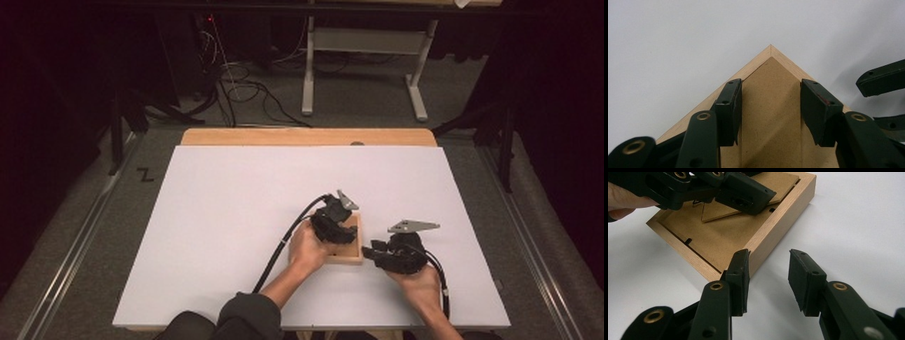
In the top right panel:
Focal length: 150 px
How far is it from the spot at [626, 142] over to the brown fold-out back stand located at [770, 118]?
I'd say 7 centimetres.
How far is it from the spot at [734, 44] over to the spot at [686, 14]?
I'd say 8 centimetres.
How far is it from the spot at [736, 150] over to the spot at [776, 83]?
I'd say 5 centimetres.
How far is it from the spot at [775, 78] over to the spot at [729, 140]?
I'd say 5 centimetres.
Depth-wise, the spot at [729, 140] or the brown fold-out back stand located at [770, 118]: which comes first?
The spot at [729, 140] is nearer.
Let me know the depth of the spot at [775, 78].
Maybe 10 centimetres.
